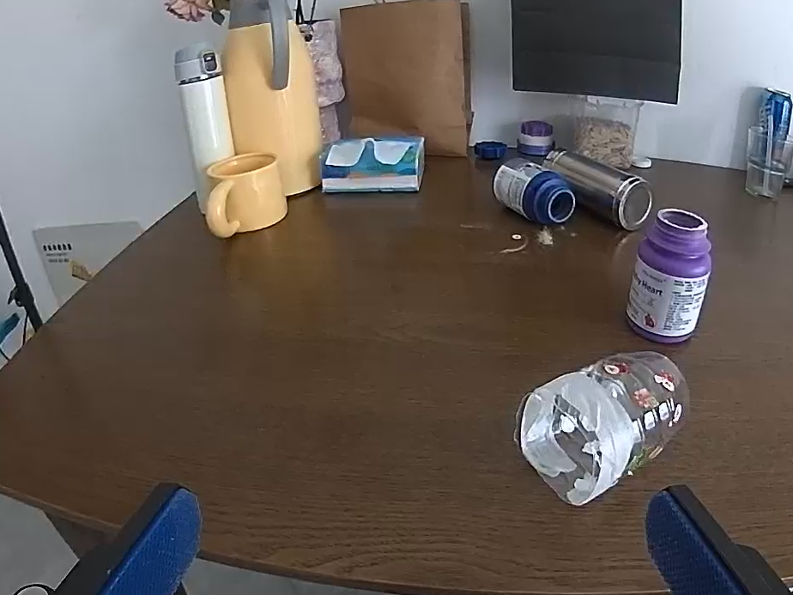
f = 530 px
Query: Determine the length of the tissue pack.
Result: 13.3 cm.
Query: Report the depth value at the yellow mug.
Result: 58.7 cm.
